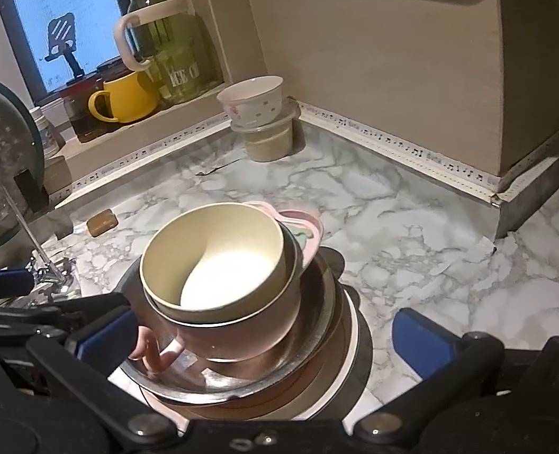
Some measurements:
distance camera the point at x=154, y=342
Answer in inches. Reply in plain English. Answer: By my estimate, the point at x=154, y=342 is 10.6 inches from the camera.
How much distance separates the camera from the point at x=496, y=430? Answer in inches. Reply in plain English. Answer: From the viewpoint of this photo, the point at x=496, y=430 is 2.0 inches away.
How far is the point at x=154, y=342 located from the point at x=225, y=76? Answer in inches. Reply in plain English. Answer: The real-world distance between the point at x=154, y=342 and the point at x=225, y=76 is approximately 22.0 inches.
Is the camera more than 10 inches away from the point at x=134, y=125? Answer: yep
How far would I have to move to get from the point at x=53, y=111 to the point at x=219, y=90 in a straight line? Answer in inches. Reply in plain English. Answer: The vector from the point at x=53, y=111 to the point at x=219, y=90 has a length of 12.3 inches.
Range to the point at x=225, y=76? Answer in inches. Reply in plain English. Answer: Relative to the camera, the point at x=225, y=76 sits at a depth of 27.4 inches.
depth from camera for the point at x=515, y=103
Answer in inches. Reply in plain English. Answer: The image puts the point at x=515, y=103 at a depth of 13.1 inches.
how far is it the point at x=496, y=430 to the point at x=134, y=125
Answer in inches. Reply in plain English. Answer: The 3D distance between the point at x=496, y=430 and the point at x=134, y=125 comes to 26.7 inches.
